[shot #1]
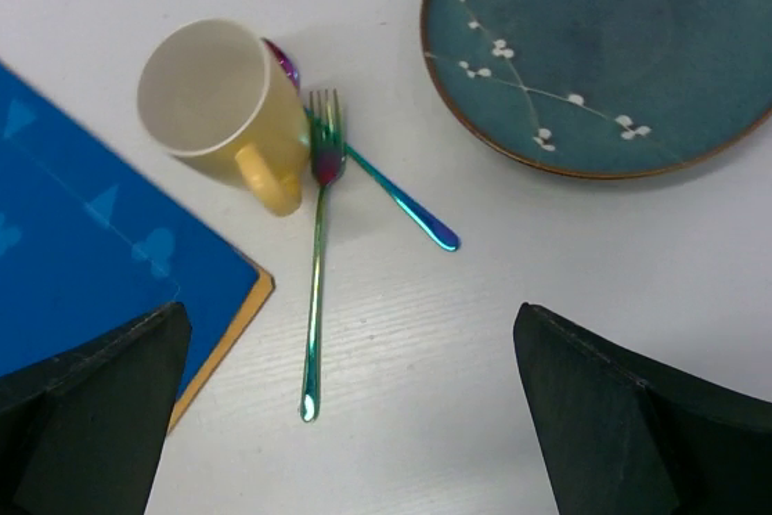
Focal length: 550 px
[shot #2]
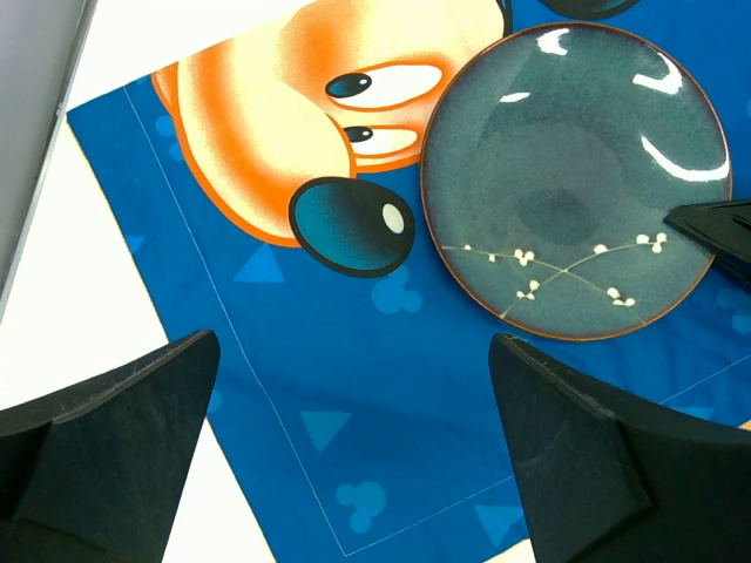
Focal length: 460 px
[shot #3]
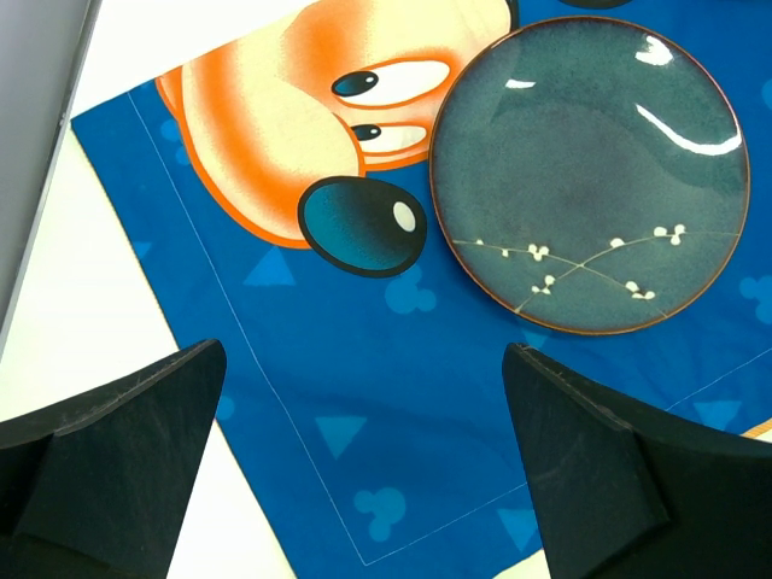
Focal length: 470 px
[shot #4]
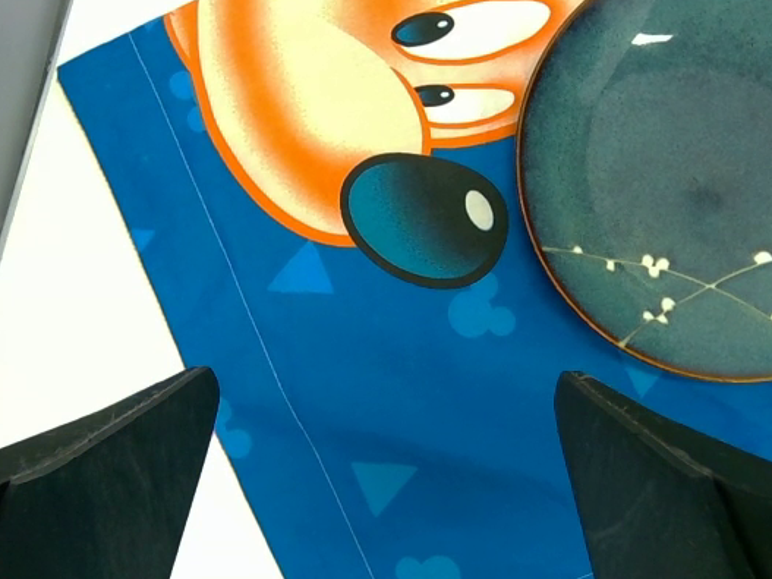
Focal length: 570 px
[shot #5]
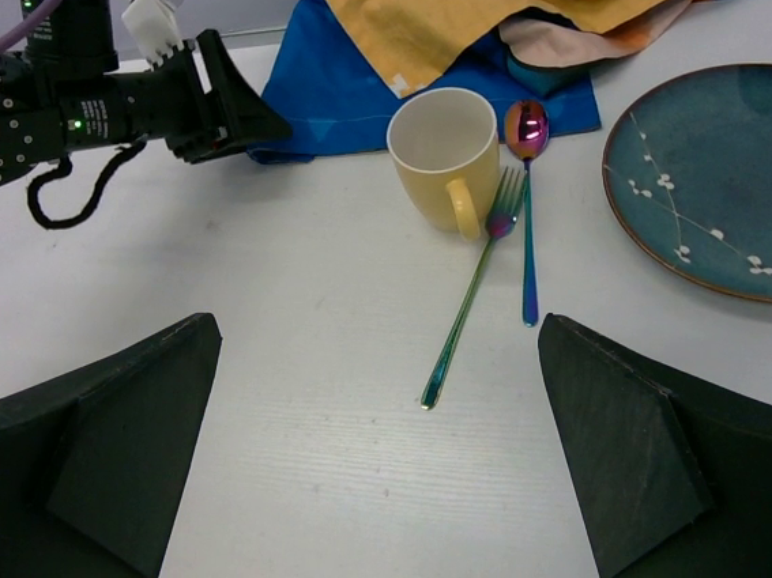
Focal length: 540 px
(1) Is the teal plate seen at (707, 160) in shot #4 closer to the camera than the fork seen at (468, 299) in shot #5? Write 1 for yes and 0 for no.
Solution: 1
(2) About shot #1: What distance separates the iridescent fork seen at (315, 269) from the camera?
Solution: Approximately 0.351 meters.
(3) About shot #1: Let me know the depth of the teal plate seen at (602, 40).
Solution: Approximately 0.330 meters.
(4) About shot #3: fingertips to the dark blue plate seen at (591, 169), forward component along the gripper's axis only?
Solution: Approximately 0.195 meters.
